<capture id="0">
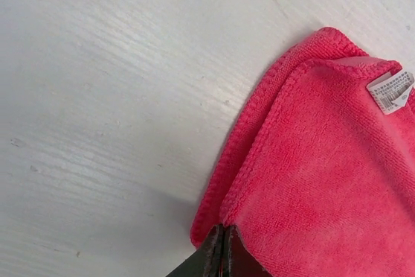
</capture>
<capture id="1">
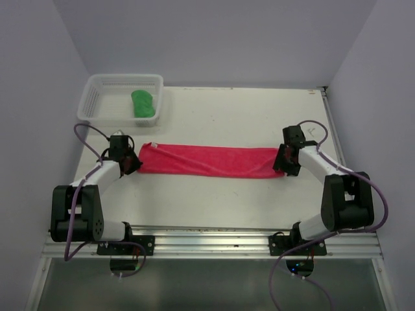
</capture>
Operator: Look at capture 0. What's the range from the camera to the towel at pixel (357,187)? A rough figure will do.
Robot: about 7 inches
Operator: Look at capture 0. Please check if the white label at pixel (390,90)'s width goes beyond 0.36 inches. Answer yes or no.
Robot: yes
